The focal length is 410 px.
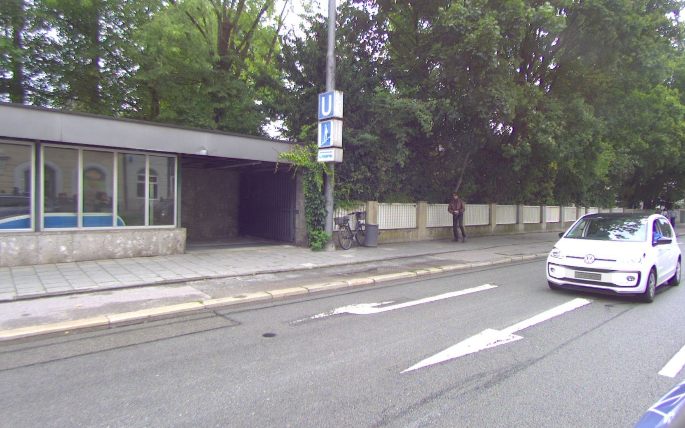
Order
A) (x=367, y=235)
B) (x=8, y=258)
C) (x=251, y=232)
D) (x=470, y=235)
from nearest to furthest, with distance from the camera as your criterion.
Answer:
(x=8, y=258)
(x=367, y=235)
(x=251, y=232)
(x=470, y=235)

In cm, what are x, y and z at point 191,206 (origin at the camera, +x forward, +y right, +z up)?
(1424, -530, 27)

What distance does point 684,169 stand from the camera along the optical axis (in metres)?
34.2

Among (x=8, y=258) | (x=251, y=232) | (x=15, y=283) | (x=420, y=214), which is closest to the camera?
(x=15, y=283)

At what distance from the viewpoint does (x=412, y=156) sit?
15.0 meters

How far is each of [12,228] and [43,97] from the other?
22.5 ft

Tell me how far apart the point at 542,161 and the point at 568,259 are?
1602 centimetres

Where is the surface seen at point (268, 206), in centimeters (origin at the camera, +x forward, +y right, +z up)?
(1357, -248, 25)

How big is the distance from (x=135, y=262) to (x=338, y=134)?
19.5ft

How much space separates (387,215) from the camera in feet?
48.4

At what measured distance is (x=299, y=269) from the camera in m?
9.25

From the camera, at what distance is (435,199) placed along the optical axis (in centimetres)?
1645

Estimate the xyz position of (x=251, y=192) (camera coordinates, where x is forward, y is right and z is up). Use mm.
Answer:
(14542, -3270, 752)

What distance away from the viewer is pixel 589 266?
716cm

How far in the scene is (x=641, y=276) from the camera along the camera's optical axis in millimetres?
6778

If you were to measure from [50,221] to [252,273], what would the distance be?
14.7 feet

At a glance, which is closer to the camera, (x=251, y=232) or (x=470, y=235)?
(x=251, y=232)

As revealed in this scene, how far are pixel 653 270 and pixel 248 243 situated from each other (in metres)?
9.96

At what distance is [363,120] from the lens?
13.2m

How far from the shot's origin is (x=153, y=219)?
453 inches

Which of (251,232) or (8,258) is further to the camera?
(251,232)

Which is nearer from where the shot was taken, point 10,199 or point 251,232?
point 10,199

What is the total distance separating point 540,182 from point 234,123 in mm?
17338
